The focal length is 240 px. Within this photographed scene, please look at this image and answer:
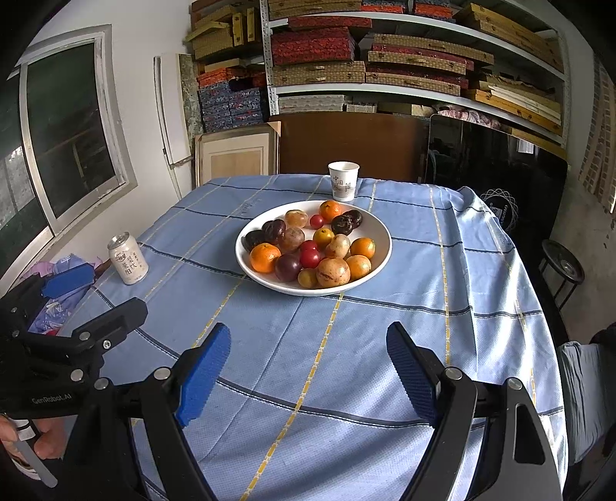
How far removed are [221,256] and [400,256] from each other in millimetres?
323

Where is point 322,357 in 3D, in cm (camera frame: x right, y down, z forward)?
(1.5, 11.0, 26.3)

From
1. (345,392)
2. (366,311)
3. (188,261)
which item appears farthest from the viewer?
(188,261)

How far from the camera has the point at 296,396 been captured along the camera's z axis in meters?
0.226

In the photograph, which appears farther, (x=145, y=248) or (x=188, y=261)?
(x=145, y=248)

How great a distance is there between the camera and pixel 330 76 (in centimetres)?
101.0

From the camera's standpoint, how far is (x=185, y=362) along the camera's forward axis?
81mm

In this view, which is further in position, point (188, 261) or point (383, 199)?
point (383, 199)

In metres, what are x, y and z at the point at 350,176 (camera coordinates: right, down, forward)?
(0.095, -0.199, 0.517)

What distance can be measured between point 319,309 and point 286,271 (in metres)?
0.069

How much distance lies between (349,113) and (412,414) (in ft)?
4.483

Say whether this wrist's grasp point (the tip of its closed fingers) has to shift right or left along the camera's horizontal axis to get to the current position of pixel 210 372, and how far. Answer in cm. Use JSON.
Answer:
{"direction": "left", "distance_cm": 4.5}

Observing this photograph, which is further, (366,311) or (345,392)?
(366,311)

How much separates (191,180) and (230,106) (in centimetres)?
62.2

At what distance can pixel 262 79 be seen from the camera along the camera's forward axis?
4.046ft

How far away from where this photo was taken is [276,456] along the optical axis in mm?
173

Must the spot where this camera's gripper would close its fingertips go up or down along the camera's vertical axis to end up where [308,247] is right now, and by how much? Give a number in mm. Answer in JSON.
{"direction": "up", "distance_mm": 60}

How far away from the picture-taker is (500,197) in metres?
0.976

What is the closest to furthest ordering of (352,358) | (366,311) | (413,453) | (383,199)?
(413,453) < (352,358) < (366,311) < (383,199)

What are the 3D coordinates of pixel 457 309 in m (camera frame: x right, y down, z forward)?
(0.214, 0.067, 0.291)

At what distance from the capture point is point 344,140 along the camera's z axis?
1225mm

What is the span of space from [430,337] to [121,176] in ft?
5.433

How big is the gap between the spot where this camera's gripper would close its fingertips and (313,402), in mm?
144

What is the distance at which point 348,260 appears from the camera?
0.333m

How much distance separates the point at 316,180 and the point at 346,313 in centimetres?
47.0

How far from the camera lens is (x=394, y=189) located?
1.935 feet

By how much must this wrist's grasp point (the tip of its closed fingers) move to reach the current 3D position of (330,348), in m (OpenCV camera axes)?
(0.024, 0.066, 0.143)
